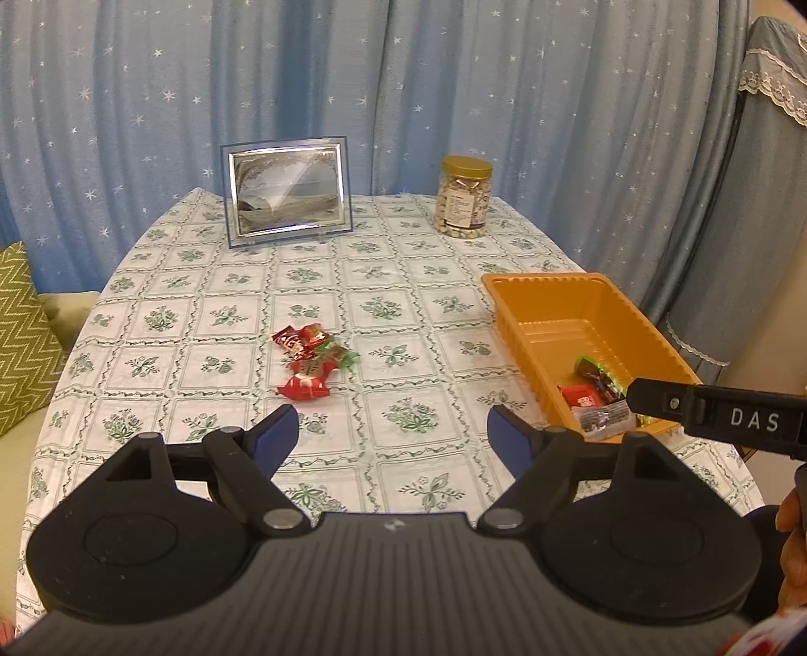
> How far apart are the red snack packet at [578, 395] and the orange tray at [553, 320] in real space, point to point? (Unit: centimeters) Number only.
15.7
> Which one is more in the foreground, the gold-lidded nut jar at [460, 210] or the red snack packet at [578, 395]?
red snack packet
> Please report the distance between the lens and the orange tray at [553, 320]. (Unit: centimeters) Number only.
50.0
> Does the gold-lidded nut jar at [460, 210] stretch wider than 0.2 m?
No.
